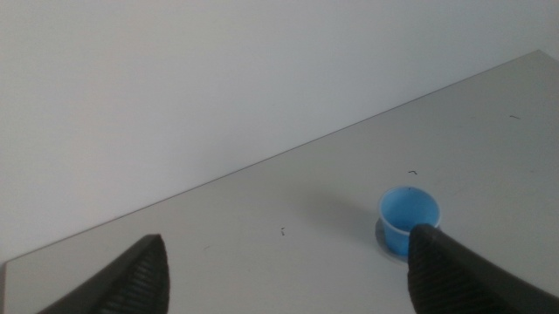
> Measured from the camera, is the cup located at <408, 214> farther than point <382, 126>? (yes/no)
no
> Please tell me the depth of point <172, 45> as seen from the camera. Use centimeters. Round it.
Somewhere near 49cm.
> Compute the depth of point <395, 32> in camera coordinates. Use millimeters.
Somewhere near 614mm.
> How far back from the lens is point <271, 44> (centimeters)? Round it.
It's roughly 54cm from the lens.
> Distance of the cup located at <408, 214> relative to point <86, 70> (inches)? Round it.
They're about 17in apart.
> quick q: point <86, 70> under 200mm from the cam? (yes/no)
no
